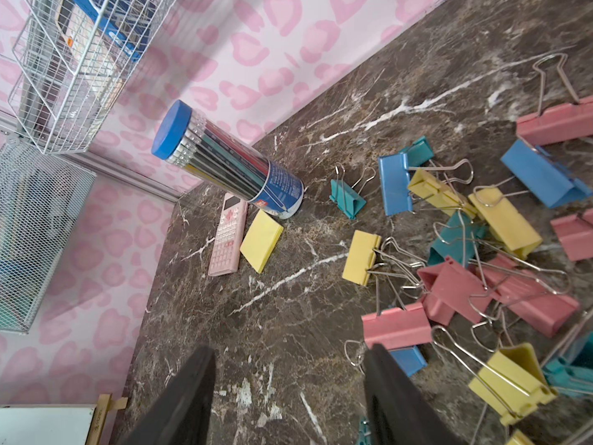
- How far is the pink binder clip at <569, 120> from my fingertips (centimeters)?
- Approx. 25.5 cm.
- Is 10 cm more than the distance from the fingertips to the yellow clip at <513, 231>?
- No.
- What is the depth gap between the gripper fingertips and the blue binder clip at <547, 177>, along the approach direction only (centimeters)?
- Approx. 12.1 cm.
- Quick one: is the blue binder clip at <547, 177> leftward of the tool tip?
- No.
